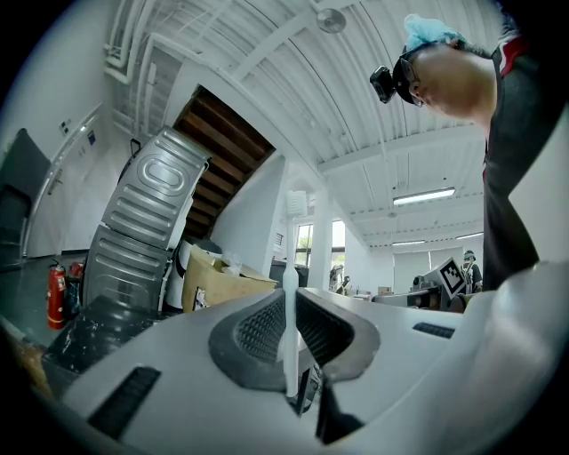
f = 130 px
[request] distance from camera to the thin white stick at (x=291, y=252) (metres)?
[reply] 0.11
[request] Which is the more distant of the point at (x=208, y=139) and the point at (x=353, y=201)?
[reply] point at (x=353, y=201)
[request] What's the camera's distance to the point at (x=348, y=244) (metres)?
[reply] 6.58
